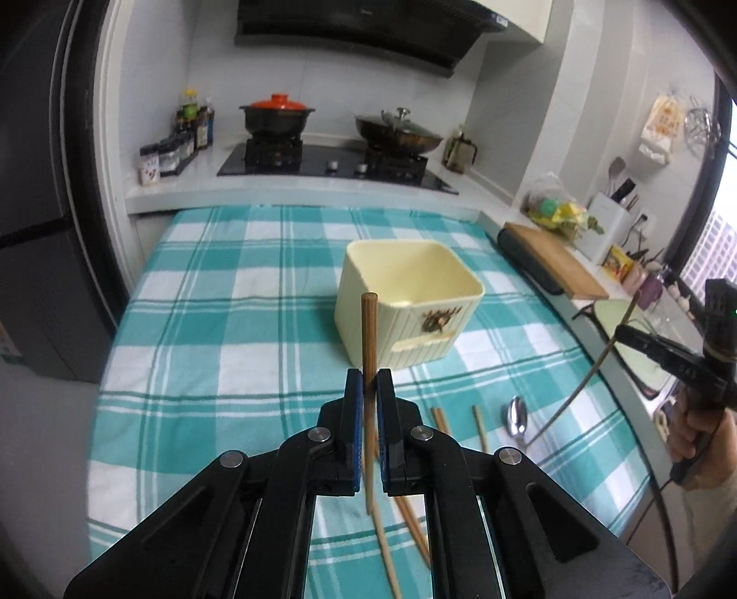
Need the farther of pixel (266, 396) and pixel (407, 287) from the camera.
Pixel (407, 287).
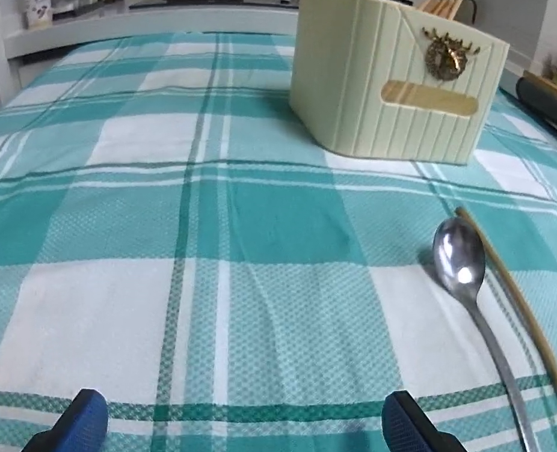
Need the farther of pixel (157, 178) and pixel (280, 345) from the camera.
Pixel (157, 178).
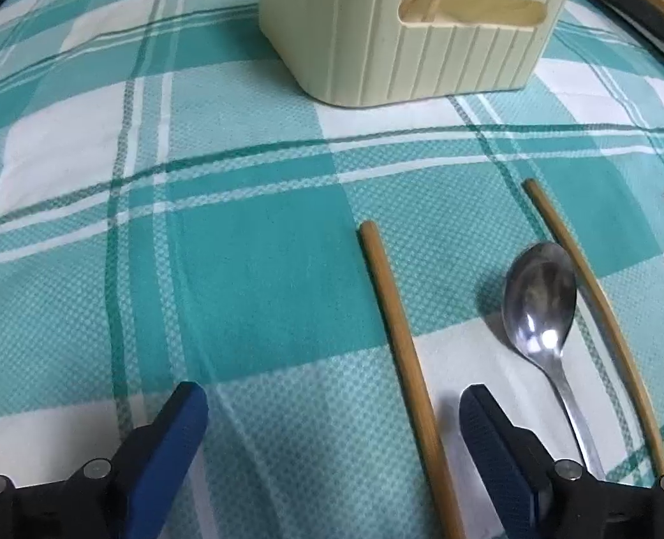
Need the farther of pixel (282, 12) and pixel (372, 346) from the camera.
Pixel (282, 12).
